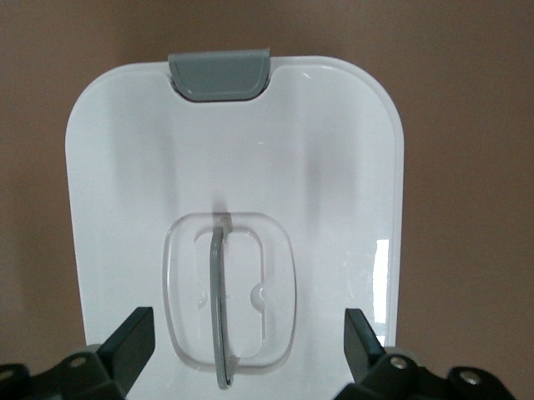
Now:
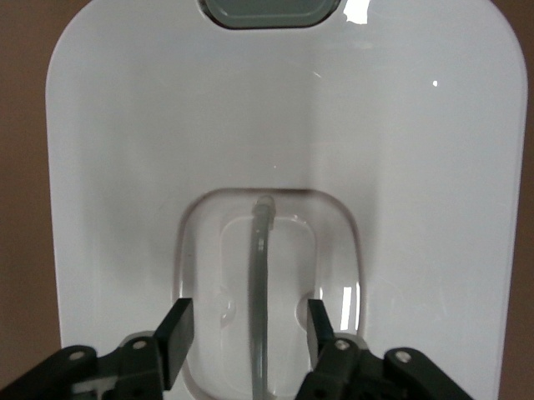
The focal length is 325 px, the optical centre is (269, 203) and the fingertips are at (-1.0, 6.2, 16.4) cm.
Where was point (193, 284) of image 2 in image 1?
[177, 280]
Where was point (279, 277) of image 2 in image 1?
[237, 274]
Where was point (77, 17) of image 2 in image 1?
[87, 90]
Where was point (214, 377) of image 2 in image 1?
[194, 345]
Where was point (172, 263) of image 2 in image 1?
[160, 266]
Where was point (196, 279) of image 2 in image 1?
[178, 277]
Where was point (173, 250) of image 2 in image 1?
[161, 257]
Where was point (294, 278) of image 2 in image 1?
[247, 274]
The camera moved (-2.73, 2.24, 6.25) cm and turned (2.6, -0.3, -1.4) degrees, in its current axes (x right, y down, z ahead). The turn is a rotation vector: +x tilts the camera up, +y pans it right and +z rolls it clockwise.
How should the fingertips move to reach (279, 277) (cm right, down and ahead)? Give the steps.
In image 1: (237, 274)
Lens distortion: small
With the camera's turn undone = (237, 274) rotated by (-2.6, 0.3, 1.4) degrees = (236, 289)
Shift in x = 236 - 279 = -43 px
Pixels from centre = 236 - 269 = -33 px
Depth = (focal length * move right - pixels from centre * move ahead) / shift = (325 * (-2.73) - (-33) * 6.25) / (-43) = (-887.25 - (-206.25)) / (-43) = -681 / (-43) = 15.8 cm
Right of the camera = (x - centre x) * depth / focal length = (279 - 269) * 15.8 / 325 = 0.5 cm
Down from the camera = (y - centre y) * depth / focal length = (277 - 203) * 15.8 / 325 = 3.6 cm
Offset = (right, down, depth) - fingertips = (0.5, 3.6, 15.8) - (-1.0, 6.2, 16.4) = (1.5, -2.6, -0.6) cm
Is that point where the fingertips would close? no
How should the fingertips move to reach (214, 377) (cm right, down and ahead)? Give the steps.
In image 1: (194, 345)
Lens distortion: small
With the camera's turn undone = (194, 345) rotated by (-2.6, 0.3, 1.4) degrees = (191, 361)
Shift in x = 191 - 214 = -23 px
Pixels from centre = 191 - 269 = -78 px
Depth = (focal length * move right - pixels from centre * move ahead) / shift = (325 * (-2.73) - (-78) * 6.25) / (-23) = (-887.25 - (-487.5)) / (-23) = -399.75 / (-23) = 17.4 cm
Right of the camera: about -3.0 cm
Down from the camera: about 9.5 cm
Offset = (right, down, depth) - fingertips = (-3.0, 9.5, 17.4) - (-1.0, 6.2, 16.4) = (-2.0, 3.3, 1.0) cm
Is that point where the fingertips would close? no
